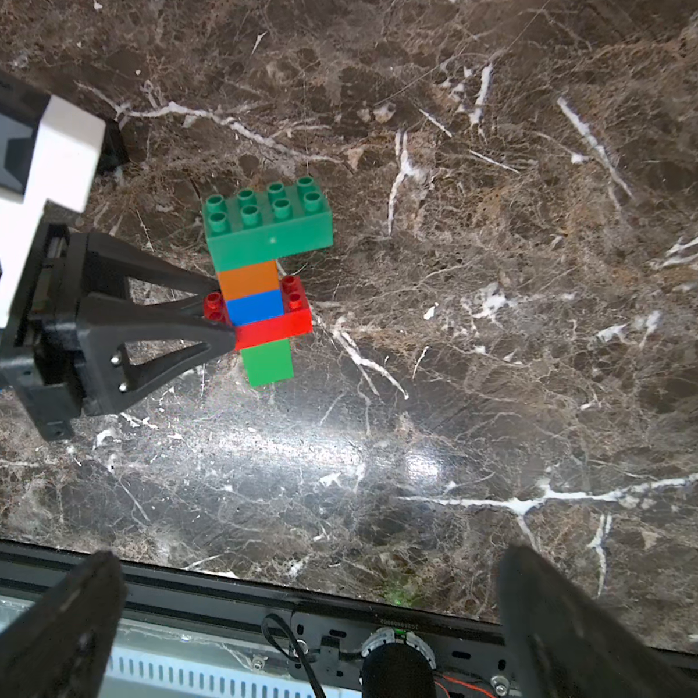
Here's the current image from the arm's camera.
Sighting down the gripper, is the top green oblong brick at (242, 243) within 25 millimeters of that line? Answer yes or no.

no

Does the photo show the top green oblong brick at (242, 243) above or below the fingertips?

above

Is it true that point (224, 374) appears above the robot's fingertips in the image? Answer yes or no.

yes

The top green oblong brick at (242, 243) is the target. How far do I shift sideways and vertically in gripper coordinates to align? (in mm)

38 millimeters to the left / 44 millimeters up

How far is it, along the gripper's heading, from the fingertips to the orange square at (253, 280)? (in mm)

around 143 millimeters

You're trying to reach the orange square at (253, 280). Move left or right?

left

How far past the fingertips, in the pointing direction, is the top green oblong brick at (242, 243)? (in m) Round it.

around 0.13 meters

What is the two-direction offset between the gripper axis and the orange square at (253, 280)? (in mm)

34 millimeters to the left / 23 millimeters up

